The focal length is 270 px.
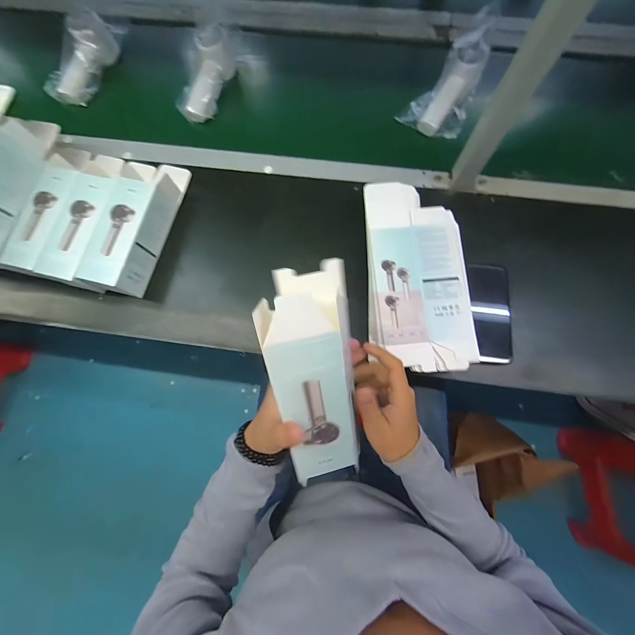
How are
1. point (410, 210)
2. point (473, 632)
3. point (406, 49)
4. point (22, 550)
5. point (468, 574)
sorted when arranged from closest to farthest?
1. point (473, 632)
2. point (468, 574)
3. point (410, 210)
4. point (406, 49)
5. point (22, 550)

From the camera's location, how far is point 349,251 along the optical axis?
0.456 metres

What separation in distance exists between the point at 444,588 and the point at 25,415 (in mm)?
1560

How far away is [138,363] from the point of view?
1.145 metres

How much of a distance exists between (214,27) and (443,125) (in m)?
0.436

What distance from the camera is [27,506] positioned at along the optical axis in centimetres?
120.7

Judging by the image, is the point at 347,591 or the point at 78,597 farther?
the point at 78,597

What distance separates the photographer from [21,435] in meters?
1.105

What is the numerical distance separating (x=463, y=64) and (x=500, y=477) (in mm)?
1075

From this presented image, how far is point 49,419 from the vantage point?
1167 millimetres

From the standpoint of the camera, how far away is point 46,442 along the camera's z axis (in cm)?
118.1

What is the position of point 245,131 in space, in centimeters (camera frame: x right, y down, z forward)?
(-14.7, -38.0, 56.1)

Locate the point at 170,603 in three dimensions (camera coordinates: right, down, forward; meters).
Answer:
(-0.127, 0.247, 0.237)

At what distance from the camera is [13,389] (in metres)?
1.088

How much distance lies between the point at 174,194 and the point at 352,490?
541mm

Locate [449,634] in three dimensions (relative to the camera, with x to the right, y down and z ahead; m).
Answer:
(0.089, 0.214, 0.185)

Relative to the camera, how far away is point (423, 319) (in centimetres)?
35.4

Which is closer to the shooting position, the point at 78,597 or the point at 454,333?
the point at 454,333

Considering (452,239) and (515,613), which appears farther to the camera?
(452,239)

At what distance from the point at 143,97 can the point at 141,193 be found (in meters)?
0.382

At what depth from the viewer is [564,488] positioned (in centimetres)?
93.4

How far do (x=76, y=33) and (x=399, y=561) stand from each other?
3.009 ft

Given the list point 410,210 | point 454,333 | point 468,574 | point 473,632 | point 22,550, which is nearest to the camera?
point 473,632
